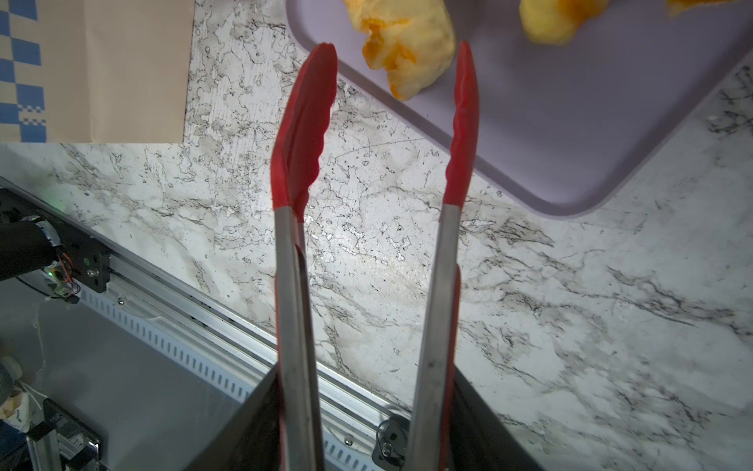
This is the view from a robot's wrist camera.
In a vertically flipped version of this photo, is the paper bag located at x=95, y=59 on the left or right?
left
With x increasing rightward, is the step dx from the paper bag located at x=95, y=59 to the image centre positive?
yes
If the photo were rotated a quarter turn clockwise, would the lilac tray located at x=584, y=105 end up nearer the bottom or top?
bottom
